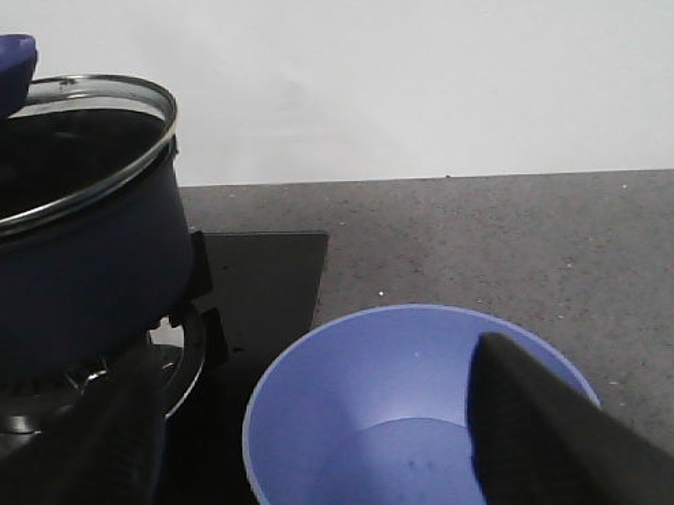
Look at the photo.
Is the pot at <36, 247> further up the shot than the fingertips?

yes

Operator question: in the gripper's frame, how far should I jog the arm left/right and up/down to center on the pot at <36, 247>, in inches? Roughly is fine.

left: 5 inches, down: 2 inches

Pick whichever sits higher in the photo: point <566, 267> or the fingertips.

point <566, 267>

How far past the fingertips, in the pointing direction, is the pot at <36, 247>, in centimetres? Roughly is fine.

about 18 centimetres

